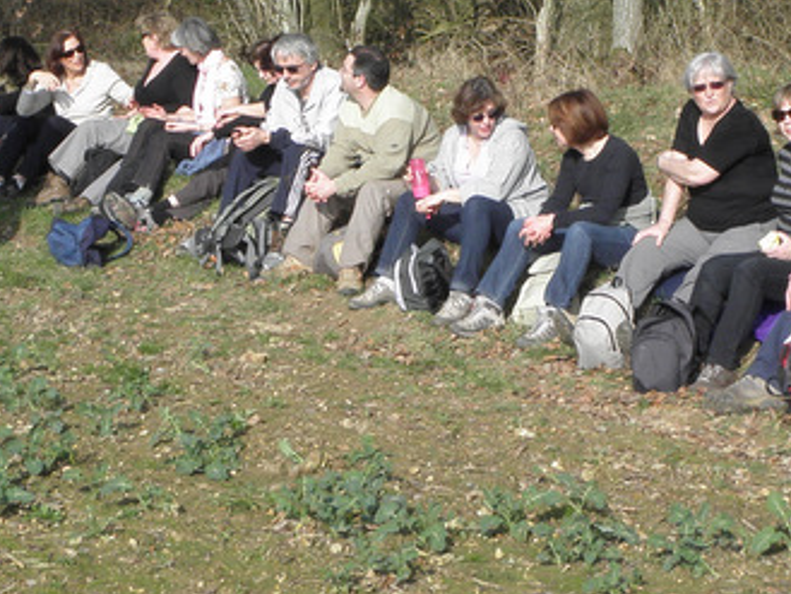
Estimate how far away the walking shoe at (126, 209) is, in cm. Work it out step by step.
Edges: (100, 208), (148, 208)
Actual span across the line of sight ≈ 28.4 cm
Apparent span = 148 - 100 = 48 px
Focal length ≈ 1610 px
Depth = focal length · actual span / apparent span = 1610 · 28.4 / 48 = 952.6 cm
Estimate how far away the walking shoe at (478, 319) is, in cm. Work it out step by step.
Edges: (491, 300), (458, 336)
Actual span across the line of sight ≈ 22.8 cm
Apparent span = √((491 - 458)² + (336 - 300)²) = 49 px
Depth = focal length · actual span / apparent span = 1610 · 22.8 / 49 = 749.1 cm
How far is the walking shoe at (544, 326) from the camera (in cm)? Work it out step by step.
Edges: (517, 341), (572, 340)
Actual span across the line of sight ≈ 25.1 cm
Apparent span = √((572 - 517)² + (341 - 340)²) = 55 px
Depth = focal length · actual span / apparent span = 1610 · 25.1 / 55 = 734.7 cm
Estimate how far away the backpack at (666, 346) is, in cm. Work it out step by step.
Edges: (662, 301), (662, 392)
Actual span across the line of sight ≈ 37.4 cm
Apparent span = 392 - 301 = 91 px
Depth = focal length · actual span / apparent span = 1610 · 37.4 / 91 = 661.7 cm
